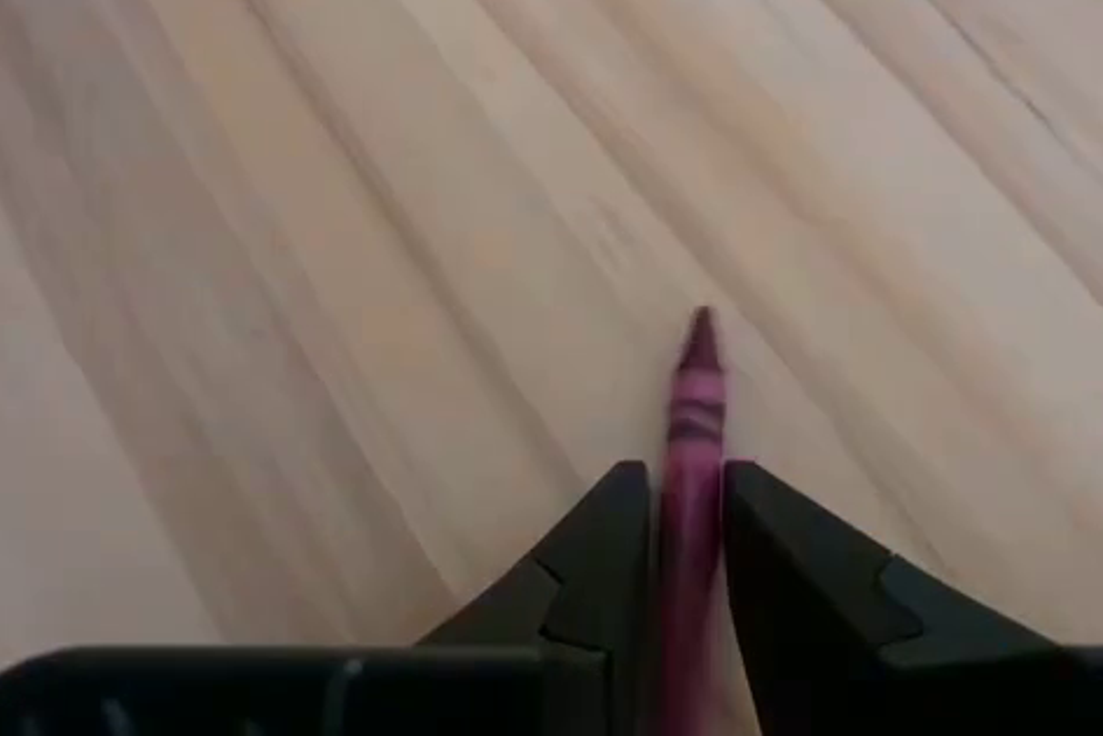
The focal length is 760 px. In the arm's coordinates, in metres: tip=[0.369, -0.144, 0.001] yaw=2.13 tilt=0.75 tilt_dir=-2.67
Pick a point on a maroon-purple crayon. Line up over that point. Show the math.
Maroon-purple crayon: pixel (692, 438)
Where the gripper would land: (694, 486)
Gap right in the picture: about -0.001 m
Gap up in the picture: about 0.006 m
Picture right, in the arm's axes = (cos(yaw), sin(yaw)) = (cos(2.13), sin(2.13)) = (-0.531, 0.848)
Picture up, in the arm's axes = (-sin(yaw), cos(yaw)) = (-0.848, -0.531)
Move = gap right * picture right + gap up * picture up = -0.001 * (-0.531, 0.848) + 0.006 * (-0.848, -0.531) = (-0.005, -0.004) m
Goal = tip + move = (0.369, -0.144) + (-0.005, -0.004) = (0.364, -0.148) m
Length of the move = sqrt((-0.005)^2 + (-0.004)^2) = 0.006 m
Lined up before the move (within 0.02 m)? 0.006 < 0.02, so yes
